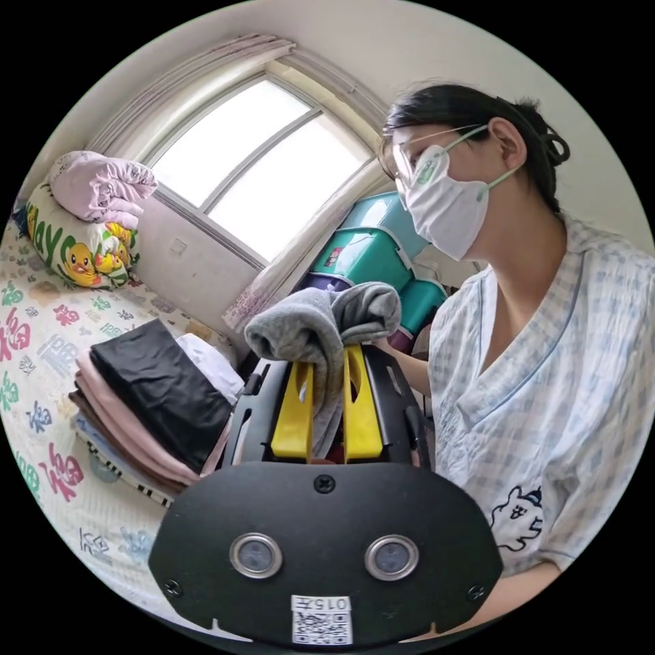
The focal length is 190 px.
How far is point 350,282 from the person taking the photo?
0.834 m

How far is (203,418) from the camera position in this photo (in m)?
0.389

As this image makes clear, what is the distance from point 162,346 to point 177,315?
0.791 metres

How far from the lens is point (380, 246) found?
860mm

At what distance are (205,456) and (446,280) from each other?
169.7 centimetres

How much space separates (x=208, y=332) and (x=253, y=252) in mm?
632

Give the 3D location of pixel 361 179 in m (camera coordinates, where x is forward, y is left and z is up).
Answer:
(1.132, -0.229, 1.137)

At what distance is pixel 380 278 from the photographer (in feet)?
3.058

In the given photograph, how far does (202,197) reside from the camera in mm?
1028

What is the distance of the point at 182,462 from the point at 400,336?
106.7 centimetres

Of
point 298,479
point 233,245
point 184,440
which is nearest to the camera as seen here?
point 298,479

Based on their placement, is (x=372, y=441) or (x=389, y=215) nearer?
(x=372, y=441)

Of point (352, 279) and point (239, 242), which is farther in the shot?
point (239, 242)

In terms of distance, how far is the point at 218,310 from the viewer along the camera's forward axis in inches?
46.33

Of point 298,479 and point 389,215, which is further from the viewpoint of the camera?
point 389,215

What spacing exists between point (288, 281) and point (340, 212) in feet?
1.946

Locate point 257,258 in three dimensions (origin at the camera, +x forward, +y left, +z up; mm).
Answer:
(1215, 510, 526)

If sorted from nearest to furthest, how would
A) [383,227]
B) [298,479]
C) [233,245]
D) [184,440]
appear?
[298,479], [184,440], [383,227], [233,245]

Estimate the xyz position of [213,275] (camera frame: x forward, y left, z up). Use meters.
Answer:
(1.101, 0.785, 0.391)

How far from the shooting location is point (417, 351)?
95.6 centimetres

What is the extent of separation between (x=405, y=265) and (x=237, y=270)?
3.476 ft

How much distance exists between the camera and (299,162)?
1.202 m

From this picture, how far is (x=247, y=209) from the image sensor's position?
1194 millimetres
